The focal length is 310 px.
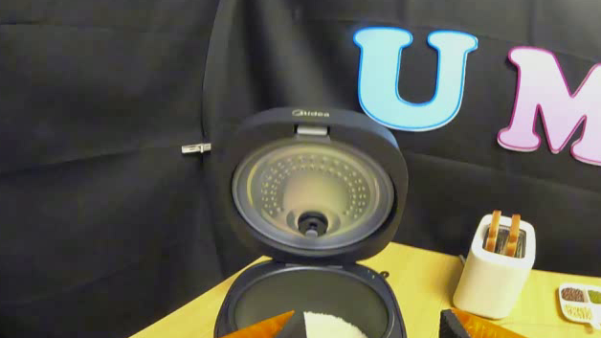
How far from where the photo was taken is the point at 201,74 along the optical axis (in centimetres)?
97.0

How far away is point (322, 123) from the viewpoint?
0.298m

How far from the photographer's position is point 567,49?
18.74 inches

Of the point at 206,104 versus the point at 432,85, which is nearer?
the point at 432,85

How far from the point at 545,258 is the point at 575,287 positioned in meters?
0.166

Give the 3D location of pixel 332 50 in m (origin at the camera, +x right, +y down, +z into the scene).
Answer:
(0.077, -0.387, 0.818)

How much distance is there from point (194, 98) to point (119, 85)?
28.7cm

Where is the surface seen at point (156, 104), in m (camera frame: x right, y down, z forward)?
(-0.455, -0.219, 0.856)

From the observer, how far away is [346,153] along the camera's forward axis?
327mm

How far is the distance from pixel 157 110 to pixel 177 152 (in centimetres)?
17.0

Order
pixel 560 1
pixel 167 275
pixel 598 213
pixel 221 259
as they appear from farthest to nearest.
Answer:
1. pixel 221 259
2. pixel 167 275
3. pixel 598 213
4. pixel 560 1

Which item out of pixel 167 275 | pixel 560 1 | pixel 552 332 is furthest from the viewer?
pixel 167 275

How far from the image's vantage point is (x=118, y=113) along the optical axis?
2.475 ft

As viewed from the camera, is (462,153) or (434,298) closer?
(434,298)

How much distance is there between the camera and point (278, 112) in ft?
1.050

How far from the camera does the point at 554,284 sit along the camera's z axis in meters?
0.490

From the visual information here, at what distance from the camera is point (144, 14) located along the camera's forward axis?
0.733 m

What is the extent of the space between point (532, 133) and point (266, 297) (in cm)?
70.8

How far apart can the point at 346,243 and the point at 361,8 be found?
0.727 meters

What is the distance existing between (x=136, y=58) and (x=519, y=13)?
1.053m

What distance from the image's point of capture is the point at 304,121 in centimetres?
29.9

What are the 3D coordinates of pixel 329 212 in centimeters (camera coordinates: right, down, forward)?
(3.7, 6.4, 39.8)
